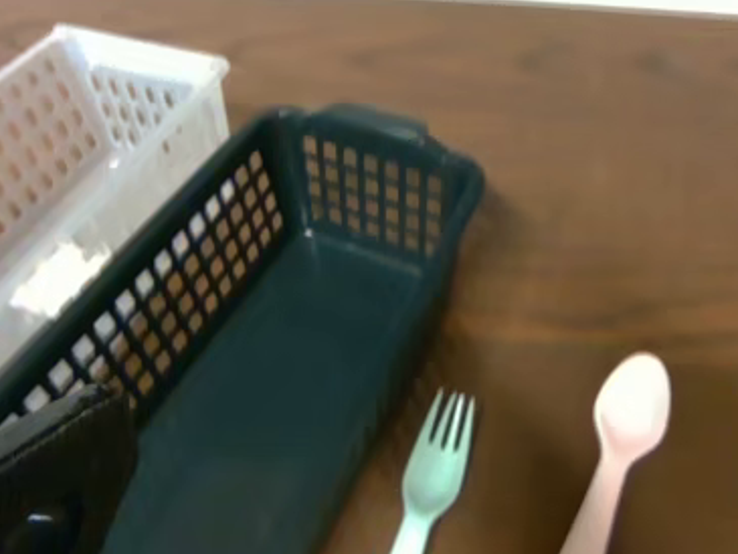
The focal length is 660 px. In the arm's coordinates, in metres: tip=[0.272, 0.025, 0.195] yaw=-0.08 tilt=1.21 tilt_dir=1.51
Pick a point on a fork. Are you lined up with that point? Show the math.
Fork: at (437, 459)
Where the gripper would land if lowered vertically: below the picture
Gap right in the picture ≈ -0.009 m
Gap up in the picture ≈ 0.088 m
Picture right, in the arm's axes = (cos(yaw), sin(yaw)) = (cos(-0.08), sin(-0.08)) = (0.997, -0.080)
Picture up, in the arm's axes = (-sin(yaw), cos(yaw)) = (0.080, 0.997)
Move = gap right × picture right + gap up × picture up = -0.009 × (0.997, -0.080) + 0.088 × (0.080, 0.997) = (-0.002, 0.088) m
Goal = tip + move = (0.272, 0.025) + (-0.002, 0.088) = (0.270, 0.113) m
Distance to move = √((-0.002)² + 0.088²) = 0.088 m
Lined up (within 0.02 m)? 0.088 ≥ 0.02, so no
